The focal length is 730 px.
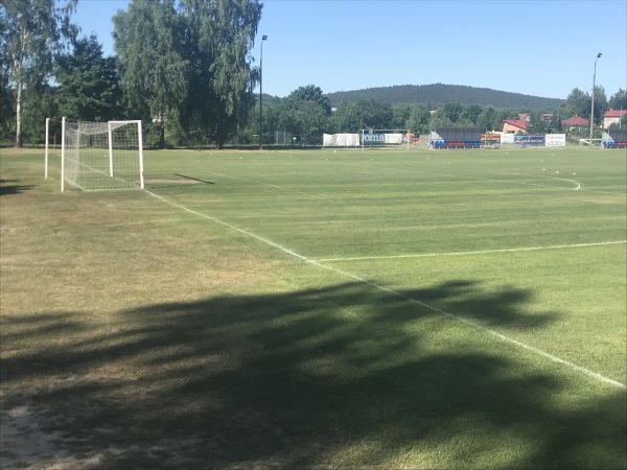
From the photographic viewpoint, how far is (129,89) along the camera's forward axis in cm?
7075

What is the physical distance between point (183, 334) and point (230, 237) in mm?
7228

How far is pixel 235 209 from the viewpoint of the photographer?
20.4 m

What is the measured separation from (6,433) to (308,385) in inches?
95.4

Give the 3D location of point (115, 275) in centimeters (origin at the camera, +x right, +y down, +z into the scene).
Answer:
(-299, 61, 1107)

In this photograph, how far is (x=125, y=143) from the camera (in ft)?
151

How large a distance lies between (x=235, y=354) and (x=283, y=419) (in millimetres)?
1771

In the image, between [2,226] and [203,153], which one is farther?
[203,153]

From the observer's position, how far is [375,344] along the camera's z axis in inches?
301

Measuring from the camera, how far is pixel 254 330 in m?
8.12

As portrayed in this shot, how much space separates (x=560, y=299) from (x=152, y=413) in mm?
6230

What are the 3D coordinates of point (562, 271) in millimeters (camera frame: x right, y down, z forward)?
(4035, 584, 11875)

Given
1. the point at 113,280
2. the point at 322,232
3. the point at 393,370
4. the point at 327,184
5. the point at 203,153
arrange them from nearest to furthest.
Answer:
the point at 393,370, the point at 113,280, the point at 322,232, the point at 327,184, the point at 203,153

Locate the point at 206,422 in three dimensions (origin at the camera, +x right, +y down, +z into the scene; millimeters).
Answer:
(-799, 1400, 5473)

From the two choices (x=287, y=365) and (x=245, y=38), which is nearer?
(x=287, y=365)

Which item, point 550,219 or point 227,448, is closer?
point 227,448

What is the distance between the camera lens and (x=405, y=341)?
7.80 meters

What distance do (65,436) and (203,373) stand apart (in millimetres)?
1667

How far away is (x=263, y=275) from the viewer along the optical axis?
11297 millimetres

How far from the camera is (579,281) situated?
11.1m

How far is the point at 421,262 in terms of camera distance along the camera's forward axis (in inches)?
494

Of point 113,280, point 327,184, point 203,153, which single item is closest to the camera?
point 113,280

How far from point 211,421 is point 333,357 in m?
1.94
